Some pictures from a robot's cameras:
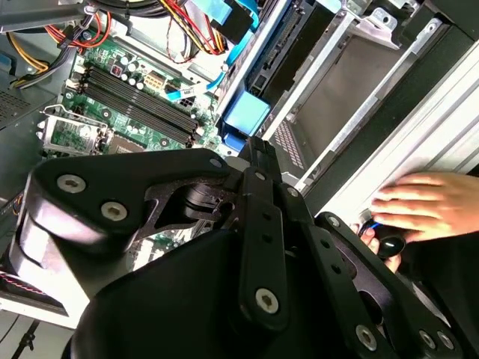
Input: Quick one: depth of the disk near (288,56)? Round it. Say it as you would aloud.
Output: Nineteen centimetres.
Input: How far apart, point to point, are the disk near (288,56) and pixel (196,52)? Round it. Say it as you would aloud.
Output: Sixteen centimetres.
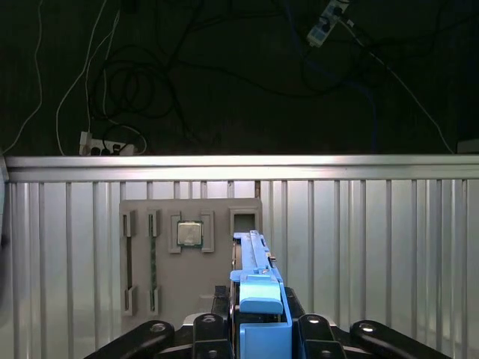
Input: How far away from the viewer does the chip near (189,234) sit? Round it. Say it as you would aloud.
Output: Forty-one centimetres.
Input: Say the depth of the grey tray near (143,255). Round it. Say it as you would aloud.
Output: Forty-two centimetres.
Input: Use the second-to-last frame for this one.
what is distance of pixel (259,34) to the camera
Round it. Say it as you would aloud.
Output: Nineteen centimetres.
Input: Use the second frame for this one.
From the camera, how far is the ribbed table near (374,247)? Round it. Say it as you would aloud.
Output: Forty-four centimetres.
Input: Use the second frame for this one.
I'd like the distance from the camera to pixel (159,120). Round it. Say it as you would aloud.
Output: One hundred twenty-five centimetres.
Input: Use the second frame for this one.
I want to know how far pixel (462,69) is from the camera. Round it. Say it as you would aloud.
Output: One hundred twenty-eight centimetres.
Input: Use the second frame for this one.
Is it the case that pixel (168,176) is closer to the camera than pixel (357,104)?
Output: Yes.
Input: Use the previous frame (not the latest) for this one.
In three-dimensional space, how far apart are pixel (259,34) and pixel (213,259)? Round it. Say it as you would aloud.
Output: Sixteen centimetres.
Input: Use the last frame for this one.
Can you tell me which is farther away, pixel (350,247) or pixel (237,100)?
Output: Pixel (237,100).
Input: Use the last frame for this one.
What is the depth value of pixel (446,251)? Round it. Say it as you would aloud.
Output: Forty-four centimetres.
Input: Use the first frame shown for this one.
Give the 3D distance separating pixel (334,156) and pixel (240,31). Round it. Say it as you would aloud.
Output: Twelve centimetres.
